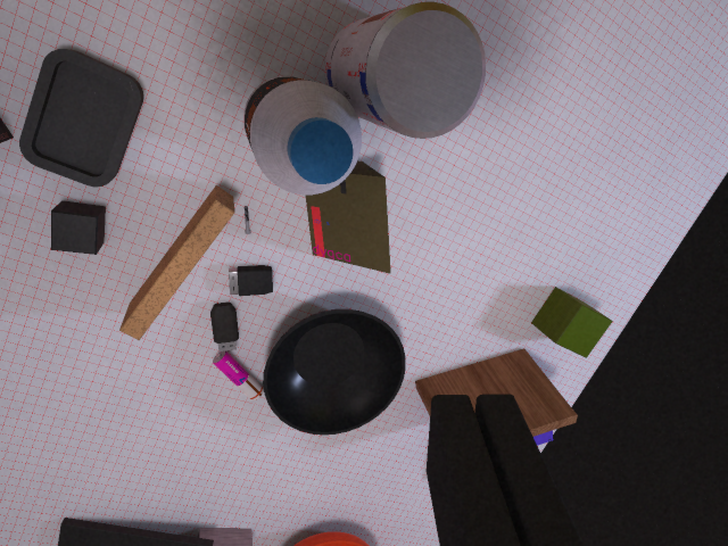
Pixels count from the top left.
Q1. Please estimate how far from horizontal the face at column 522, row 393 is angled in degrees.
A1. 78 degrees

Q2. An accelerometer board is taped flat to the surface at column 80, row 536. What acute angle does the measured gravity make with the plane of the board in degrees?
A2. 80 degrees

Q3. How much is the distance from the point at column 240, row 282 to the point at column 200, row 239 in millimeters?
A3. 64 mm

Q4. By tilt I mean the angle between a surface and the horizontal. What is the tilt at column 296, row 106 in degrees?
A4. 58 degrees

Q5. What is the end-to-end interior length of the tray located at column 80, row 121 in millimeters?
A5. 63 mm

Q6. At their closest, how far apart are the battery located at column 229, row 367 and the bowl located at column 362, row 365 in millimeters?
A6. 15 mm

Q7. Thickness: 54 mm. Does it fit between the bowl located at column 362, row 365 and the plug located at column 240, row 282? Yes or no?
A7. no

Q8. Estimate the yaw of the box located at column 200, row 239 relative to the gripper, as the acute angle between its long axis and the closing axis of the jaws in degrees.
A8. 50 degrees

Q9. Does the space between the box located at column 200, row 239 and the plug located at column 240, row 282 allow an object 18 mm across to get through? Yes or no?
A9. yes

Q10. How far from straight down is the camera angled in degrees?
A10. 27 degrees

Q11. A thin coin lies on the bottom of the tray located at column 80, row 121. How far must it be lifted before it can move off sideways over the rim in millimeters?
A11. 8 mm

